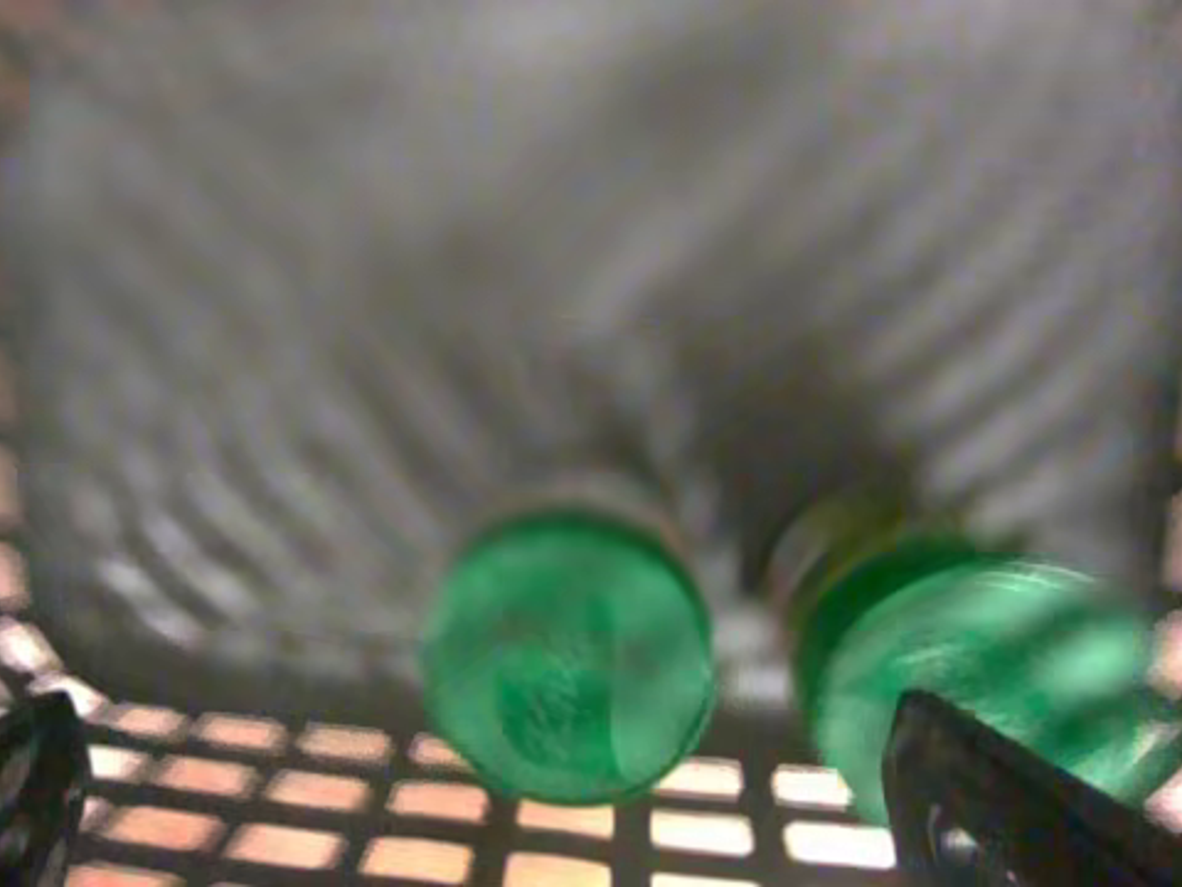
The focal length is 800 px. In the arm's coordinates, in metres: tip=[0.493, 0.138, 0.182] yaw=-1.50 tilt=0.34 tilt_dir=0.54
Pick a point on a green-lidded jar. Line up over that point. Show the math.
Green-lidded jar: pixel (565, 649)
Where the gripper would land: (555, 558)
Error right in the picture: about 0.003 m
Error up in the picture: about -0.019 m
Picture right, in the arm's axes = (cos(yaw), sin(yaw)) = (cos(-1.50), sin(-1.50)) = (0.071, -0.997)
Picture up, in the arm's axes = (-sin(yaw), cos(yaw)) = (0.997, 0.071)
Move = error right * picture right + error up * picture up = 0.003 * (0.071, -0.997) + (-0.019) * (0.997, 0.071) = (-0.019, -0.004) m
New position = tip + move = (0.493, 0.138) + (-0.019, -0.004) = (0.474, 0.134) m
Length of the move = sqrt((-0.019)^2 + (-0.004)^2) = 0.019 m
Lined up before the move (within 0.02 m)? 0.019 < 0.02, so yes
